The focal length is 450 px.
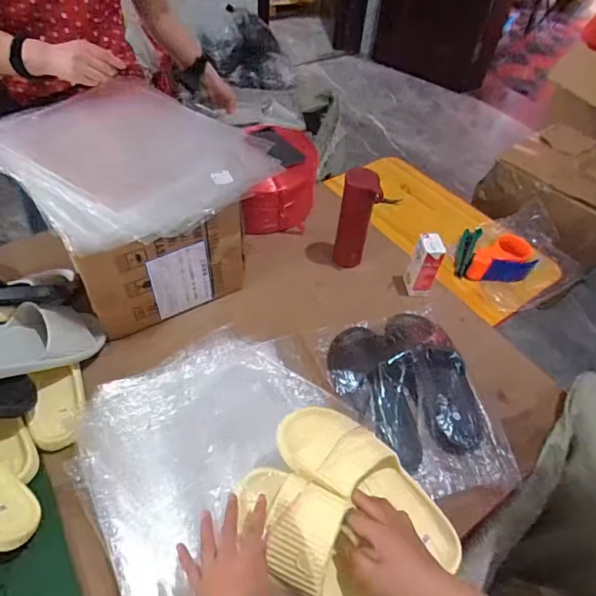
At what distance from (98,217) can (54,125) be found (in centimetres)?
28.3

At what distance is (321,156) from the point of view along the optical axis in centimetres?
121.9

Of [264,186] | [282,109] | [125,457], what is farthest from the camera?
[282,109]

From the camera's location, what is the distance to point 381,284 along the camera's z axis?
948 mm

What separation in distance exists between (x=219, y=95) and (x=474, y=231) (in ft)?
2.465

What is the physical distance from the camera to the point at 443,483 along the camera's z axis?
693 millimetres

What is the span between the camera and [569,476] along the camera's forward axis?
713 millimetres

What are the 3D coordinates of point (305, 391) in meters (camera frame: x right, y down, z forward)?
(0.011, 0.140, 0.674)

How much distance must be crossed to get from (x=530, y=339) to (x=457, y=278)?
93.1 centimetres

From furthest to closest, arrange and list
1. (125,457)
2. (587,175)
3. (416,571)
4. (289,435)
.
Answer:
(587,175), (125,457), (289,435), (416,571)

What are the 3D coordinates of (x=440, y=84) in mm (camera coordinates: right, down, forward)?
(798, -1200, 2533)

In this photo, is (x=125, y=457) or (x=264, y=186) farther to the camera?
(x=264, y=186)

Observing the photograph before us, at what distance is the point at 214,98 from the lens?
1.214m

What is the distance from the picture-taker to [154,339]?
2.801 ft

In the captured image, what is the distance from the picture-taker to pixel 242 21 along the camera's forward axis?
7.004 feet

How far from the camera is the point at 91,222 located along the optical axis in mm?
660

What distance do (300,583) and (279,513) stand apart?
0.071 meters

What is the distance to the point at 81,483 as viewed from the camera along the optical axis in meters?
0.607

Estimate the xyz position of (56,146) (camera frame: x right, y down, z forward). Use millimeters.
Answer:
(-420, -263, 785)

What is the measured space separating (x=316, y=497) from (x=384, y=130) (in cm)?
206.6

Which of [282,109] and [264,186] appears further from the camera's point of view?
[282,109]

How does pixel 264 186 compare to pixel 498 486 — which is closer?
pixel 498 486

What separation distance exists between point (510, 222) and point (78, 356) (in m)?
0.961
